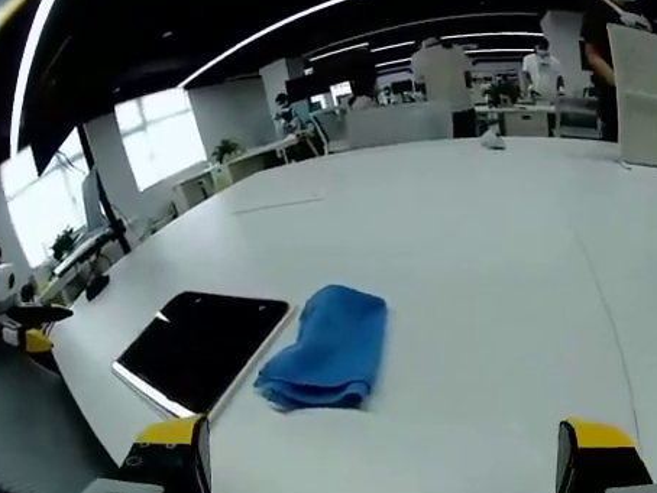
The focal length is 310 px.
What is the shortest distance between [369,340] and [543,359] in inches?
5.11

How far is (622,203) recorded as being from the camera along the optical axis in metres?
0.296

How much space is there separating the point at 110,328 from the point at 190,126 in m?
5.739

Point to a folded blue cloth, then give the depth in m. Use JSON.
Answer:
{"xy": [323, 346], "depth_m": 0.208}

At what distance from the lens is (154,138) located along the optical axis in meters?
4.522

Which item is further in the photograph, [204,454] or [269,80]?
[269,80]

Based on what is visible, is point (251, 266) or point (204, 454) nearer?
point (204, 454)

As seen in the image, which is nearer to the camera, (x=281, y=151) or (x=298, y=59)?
(x=281, y=151)

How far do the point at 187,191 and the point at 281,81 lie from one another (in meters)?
2.793

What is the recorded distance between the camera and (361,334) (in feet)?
0.728

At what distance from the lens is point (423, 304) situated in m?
0.250

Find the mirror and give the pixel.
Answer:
[201, 346]

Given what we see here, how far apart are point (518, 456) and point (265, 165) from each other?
15.828 ft

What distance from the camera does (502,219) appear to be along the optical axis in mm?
346

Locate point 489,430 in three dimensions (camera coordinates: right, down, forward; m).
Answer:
(0.091, 0.104, 0.133)

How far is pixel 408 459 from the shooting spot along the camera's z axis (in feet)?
0.445

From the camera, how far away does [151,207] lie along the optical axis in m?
4.560

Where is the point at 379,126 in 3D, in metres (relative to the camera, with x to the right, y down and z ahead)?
(0.197, -0.502, 1.181)

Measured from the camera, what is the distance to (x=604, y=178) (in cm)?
38.9
